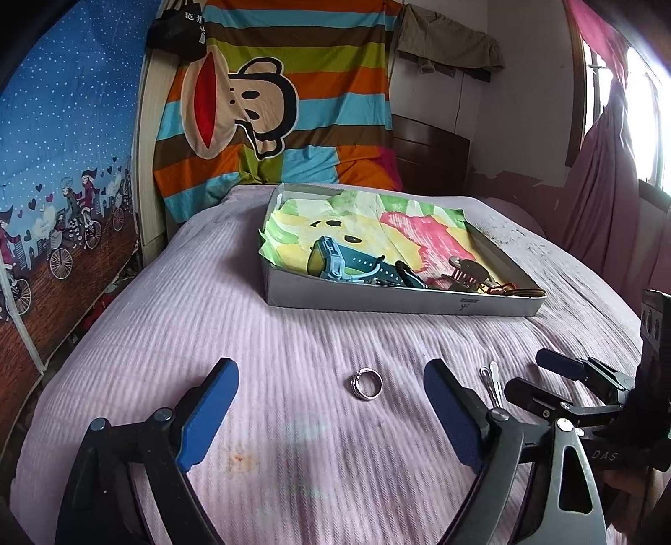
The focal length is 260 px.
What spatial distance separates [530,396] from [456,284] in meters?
0.152

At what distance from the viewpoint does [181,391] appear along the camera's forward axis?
4.02 inches

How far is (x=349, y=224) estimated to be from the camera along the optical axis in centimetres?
35.6

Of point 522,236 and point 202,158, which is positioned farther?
point 202,158

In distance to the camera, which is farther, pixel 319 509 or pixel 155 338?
pixel 155 338

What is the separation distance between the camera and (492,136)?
1.240 m

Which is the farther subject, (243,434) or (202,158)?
(202,158)

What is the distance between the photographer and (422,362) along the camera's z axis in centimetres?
17.4

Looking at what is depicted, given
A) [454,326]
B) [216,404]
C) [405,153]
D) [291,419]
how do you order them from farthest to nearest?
1. [405,153]
2. [454,326]
3. [291,419]
4. [216,404]

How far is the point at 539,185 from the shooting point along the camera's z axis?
93.3cm

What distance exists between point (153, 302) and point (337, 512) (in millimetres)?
162

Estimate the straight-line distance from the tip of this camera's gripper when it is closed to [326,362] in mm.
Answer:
31

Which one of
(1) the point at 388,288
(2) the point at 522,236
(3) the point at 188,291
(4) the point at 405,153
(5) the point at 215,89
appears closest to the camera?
(3) the point at 188,291

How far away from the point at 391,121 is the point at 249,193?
1.014 m

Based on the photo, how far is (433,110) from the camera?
1.320m

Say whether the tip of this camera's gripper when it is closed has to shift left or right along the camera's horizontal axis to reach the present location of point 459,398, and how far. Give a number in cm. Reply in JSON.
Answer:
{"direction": "right", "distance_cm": 4.5}

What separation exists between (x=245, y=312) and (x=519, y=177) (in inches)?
63.05

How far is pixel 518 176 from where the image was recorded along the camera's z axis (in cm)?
107.9

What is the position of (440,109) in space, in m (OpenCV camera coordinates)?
(0.745, -1.242, 1.312)

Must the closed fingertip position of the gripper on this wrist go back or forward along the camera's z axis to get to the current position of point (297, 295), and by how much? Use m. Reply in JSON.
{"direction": "forward", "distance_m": 0.059}

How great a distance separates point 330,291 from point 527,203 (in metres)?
1.436

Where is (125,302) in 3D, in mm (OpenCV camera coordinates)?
(-155, 8, 148)

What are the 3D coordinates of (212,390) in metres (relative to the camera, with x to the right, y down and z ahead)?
(-0.044, 0.037, 0.085)

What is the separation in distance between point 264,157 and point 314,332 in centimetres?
121.2

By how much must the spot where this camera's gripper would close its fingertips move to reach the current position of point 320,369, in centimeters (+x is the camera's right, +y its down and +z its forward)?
(-0.7, 1.2, 2.4)

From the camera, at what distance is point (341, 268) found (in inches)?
7.54

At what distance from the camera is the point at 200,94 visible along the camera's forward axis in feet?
2.849
